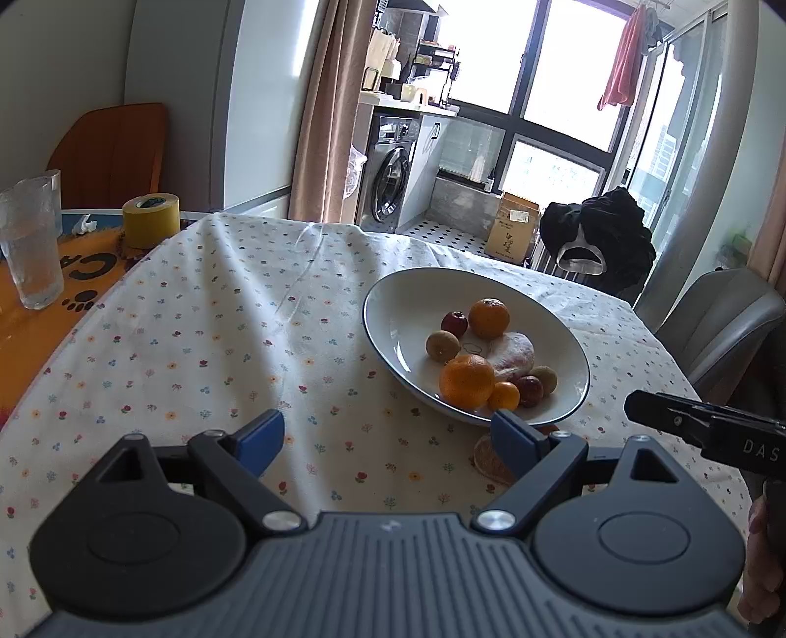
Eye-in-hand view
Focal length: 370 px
breadth of the small orange at <490, 317>	1.6 inches
point-to-point distance the yellow tape roll at <151, 218>–the dark garment at <609, 218>	49.8 inches
camera range to the small orange at <490, 317>	13.3 inches
closest between the dark garment at <609, 218> and the white bowl at <405, 306>	the white bowl
